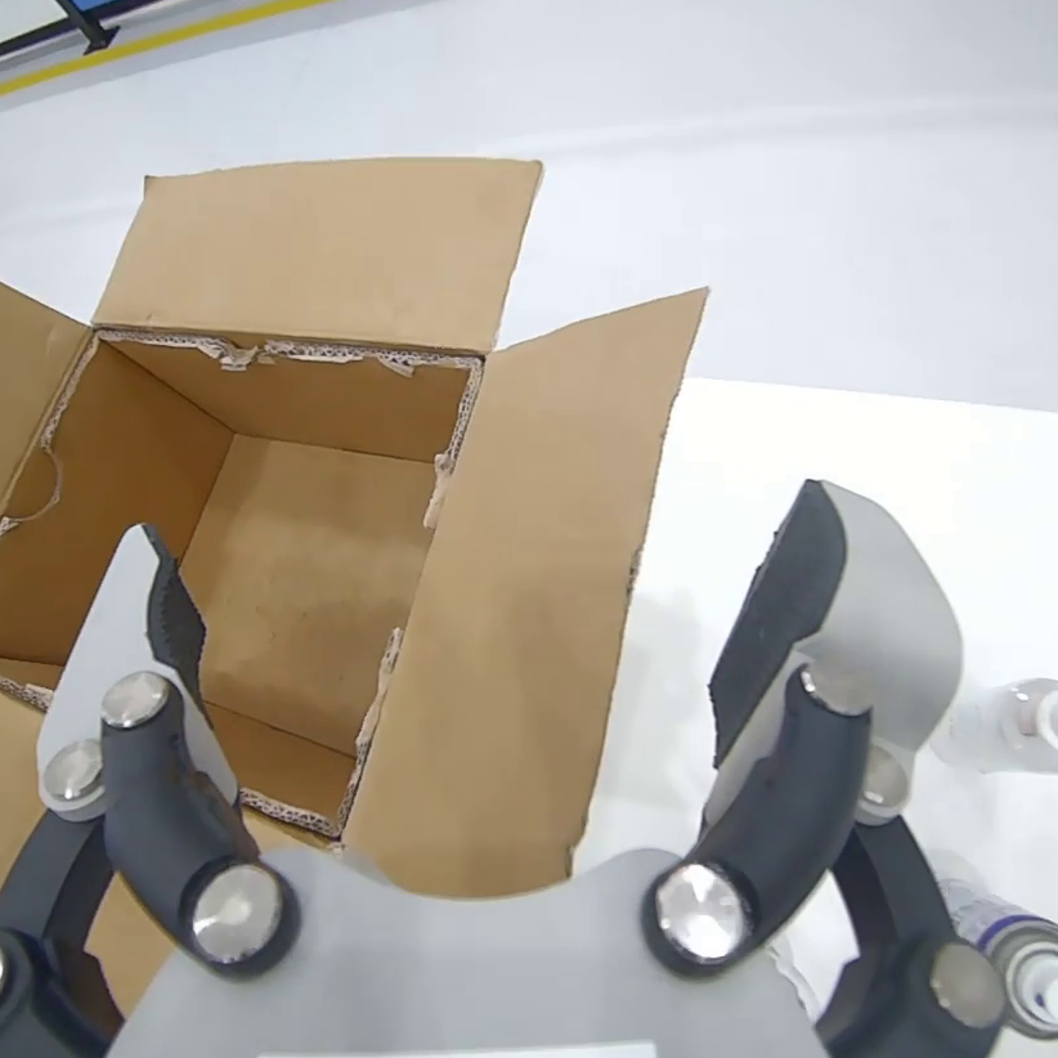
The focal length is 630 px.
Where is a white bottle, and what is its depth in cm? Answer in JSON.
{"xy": [1035, 723], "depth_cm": 23.7}
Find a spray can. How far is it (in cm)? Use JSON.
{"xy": [1052, 987], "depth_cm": 20.7}
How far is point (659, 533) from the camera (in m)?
0.411
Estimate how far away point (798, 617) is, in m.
0.082
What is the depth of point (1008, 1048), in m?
0.272
